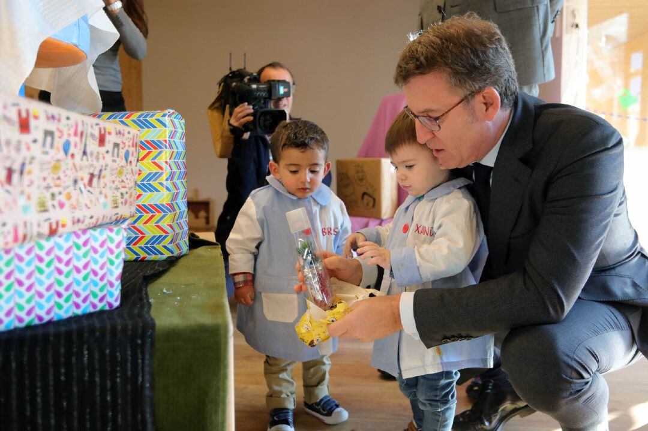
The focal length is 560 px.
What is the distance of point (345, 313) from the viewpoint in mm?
990

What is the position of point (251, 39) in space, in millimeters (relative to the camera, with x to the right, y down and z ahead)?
(-549, -1324, 4195)

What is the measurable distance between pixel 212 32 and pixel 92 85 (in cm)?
329

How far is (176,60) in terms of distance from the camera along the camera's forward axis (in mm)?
4172

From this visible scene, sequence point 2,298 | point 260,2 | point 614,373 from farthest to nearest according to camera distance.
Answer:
point 260,2
point 614,373
point 2,298

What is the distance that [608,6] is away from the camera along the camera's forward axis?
2557 mm

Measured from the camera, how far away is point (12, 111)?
19.5 inches

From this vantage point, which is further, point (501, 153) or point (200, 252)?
point (200, 252)

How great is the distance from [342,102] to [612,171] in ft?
11.3

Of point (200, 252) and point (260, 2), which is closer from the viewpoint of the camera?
point (200, 252)

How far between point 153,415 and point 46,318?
16cm

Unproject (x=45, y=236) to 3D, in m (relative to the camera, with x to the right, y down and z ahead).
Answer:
(-0.29, 0.02, 0.57)

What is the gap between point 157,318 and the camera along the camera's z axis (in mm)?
660

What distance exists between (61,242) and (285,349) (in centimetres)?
92

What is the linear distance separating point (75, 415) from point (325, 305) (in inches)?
20.0

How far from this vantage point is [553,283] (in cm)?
91

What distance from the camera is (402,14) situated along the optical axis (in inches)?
167

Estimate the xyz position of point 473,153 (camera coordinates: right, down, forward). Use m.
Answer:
(0.28, -0.12, 1.06)

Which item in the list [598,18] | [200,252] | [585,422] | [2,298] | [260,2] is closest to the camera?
[2,298]

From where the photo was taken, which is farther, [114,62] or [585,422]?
[114,62]

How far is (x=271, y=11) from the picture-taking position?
420 centimetres

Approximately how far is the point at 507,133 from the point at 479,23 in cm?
21

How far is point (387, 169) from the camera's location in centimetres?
227
